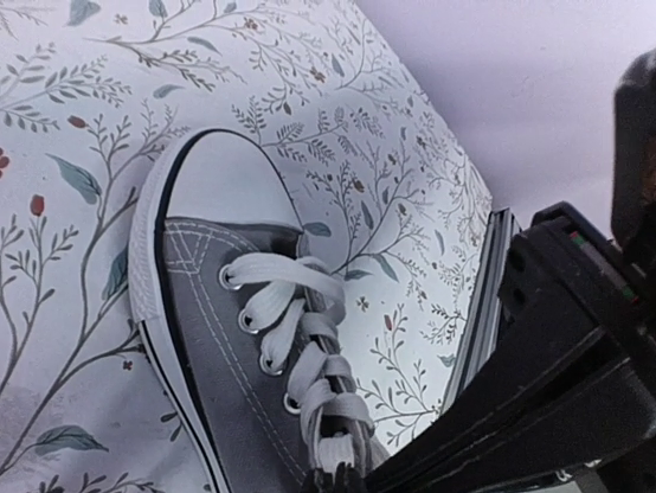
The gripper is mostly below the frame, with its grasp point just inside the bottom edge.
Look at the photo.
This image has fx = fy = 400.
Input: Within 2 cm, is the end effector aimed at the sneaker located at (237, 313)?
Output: no
